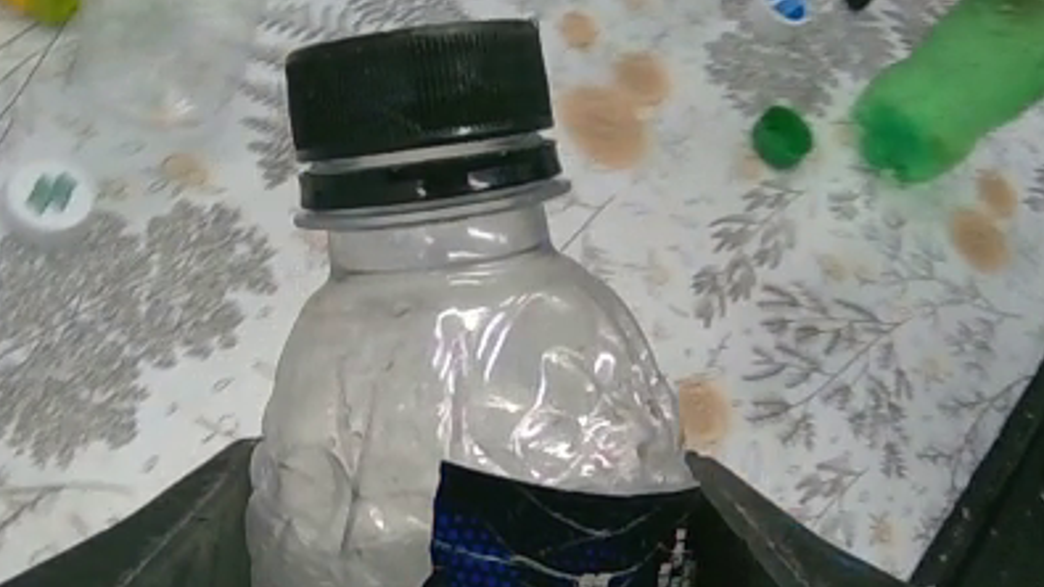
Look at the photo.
Would recording the width of the white cap at (48, 199) in place of the width of the bottle at (1024, 33) underestimate or overestimate the true width of the bottle at (1024, 33)?
Answer: underestimate
Suppose another picture is butted against this photo's left edge. Is the white cap at (48, 199) nearer that shared border than the opposite edge?
Answer: yes
To stop the bottle at (1024, 33) from being pushed sideways into the white cap at (48, 199), which side of the bottle at (1024, 33) should a stopper go on, left or right, as the camera sees it?
Answer: left
Scanning upward from the bottom edge of the image, which of the bottle at (1024, 33) or the white cap at (48, 199) do you hit last?
Answer: the bottle
If the robot must push one through a tight opening, which is the safer choice, the bottle at (1024, 33) or the white cap at (48, 199)?
Answer: the white cap
Which way should the bottle at (1024, 33) slide to get farther from the centre of the photo, left or right?
Answer: right
